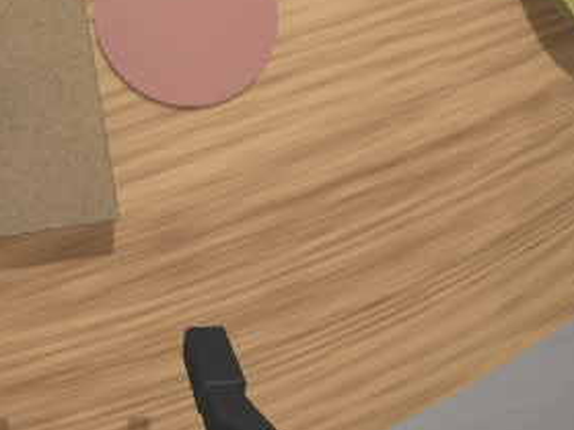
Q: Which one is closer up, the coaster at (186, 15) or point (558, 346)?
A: coaster at (186, 15)
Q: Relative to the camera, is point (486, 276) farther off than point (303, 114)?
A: yes
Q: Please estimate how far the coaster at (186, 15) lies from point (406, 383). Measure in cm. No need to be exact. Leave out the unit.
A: 23
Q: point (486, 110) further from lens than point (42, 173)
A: yes
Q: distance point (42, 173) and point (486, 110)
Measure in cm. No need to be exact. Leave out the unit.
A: 24
